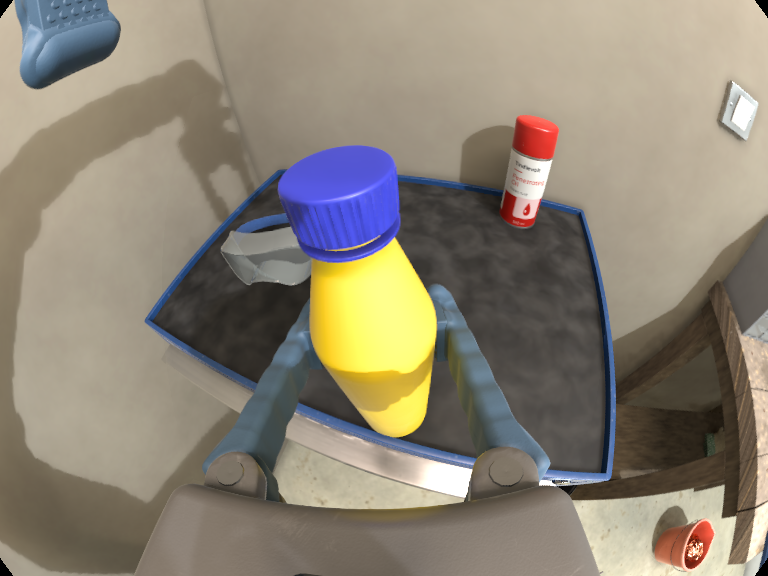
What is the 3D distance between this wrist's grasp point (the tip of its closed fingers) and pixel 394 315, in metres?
0.076

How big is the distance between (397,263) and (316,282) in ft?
0.095

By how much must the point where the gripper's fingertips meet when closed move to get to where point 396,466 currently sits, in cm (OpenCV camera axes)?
(1.7, 17.2, 8.2)

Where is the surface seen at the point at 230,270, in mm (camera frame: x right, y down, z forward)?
(-253, -29, 420)

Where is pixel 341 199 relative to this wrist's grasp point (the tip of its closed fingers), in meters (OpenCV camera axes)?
(-0.006, -0.037, -0.113)

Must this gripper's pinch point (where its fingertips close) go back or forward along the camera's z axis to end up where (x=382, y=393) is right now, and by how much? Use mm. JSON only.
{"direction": "back", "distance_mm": 47}

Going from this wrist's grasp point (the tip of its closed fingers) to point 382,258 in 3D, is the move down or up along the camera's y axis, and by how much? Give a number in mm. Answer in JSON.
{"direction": "up", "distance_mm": 26}

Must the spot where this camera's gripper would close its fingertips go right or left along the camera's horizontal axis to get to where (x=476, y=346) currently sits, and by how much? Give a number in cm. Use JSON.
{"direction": "right", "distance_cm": 4.3}

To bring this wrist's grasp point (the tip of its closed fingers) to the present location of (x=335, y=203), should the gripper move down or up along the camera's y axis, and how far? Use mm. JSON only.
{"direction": "up", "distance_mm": 36}

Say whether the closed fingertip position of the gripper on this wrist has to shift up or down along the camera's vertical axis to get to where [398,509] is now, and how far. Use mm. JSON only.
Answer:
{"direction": "down", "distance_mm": 30}

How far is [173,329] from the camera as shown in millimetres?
353

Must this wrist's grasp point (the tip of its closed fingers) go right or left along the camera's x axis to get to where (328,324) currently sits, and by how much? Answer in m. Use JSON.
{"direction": "left", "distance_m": 0.017}

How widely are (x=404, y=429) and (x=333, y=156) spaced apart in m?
0.215

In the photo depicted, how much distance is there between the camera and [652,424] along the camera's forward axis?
66.9 centimetres

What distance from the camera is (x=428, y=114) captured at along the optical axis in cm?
42.1

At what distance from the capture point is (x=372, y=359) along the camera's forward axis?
10.8cm

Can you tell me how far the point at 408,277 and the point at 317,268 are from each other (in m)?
0.033

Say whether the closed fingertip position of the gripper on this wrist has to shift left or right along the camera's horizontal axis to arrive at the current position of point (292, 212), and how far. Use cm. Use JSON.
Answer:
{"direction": "left", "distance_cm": 2.0}

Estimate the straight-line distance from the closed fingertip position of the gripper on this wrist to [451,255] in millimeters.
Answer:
250

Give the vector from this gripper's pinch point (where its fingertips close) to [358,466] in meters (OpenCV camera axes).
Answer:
(-0.024, 0.174, 0.084)
